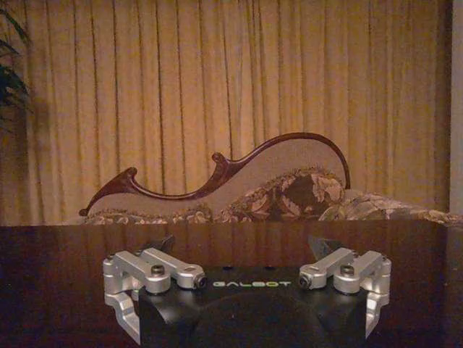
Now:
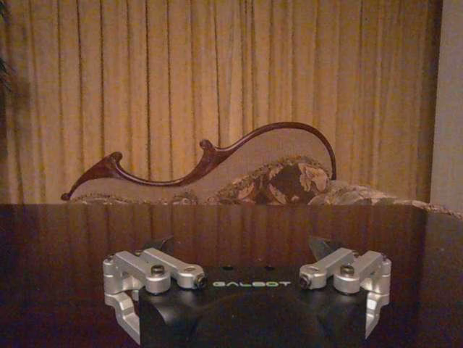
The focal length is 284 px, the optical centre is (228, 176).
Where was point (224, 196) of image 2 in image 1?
[237, 209]
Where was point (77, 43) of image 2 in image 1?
[93, 64]
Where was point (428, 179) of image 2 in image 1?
[447, 185]
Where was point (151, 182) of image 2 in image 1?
[165, 196]
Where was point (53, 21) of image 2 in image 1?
[71, 44]
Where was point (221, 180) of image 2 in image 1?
[234, 193]
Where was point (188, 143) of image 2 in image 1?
[201, 157]
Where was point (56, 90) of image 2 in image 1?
[74, 110]
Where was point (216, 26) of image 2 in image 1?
[225, 41]
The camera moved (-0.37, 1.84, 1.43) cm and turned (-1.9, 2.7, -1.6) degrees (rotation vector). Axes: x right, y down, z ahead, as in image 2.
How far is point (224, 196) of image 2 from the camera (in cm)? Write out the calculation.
In image 1: (237, 209)
Lens distortion: small
Without the rotation = (237, 209) rotated by (1.9, -2.7, 1.6) degrees = (223, 200)
Parallax in y = 200 - 196 = 4 px, too small to triangulate
Depth ≈ 151.3 cm
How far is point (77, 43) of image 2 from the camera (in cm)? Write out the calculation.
In image 1: (93, 64)
Lens distortion: small
Without the rotation = (93, 64) rotated by (1.9, -2.7, 1.6) degrees = (78, 46)
Parallax in y = 46 - 43 = 3 px, too small to triangulate
Depth ≈ 219.2 cm
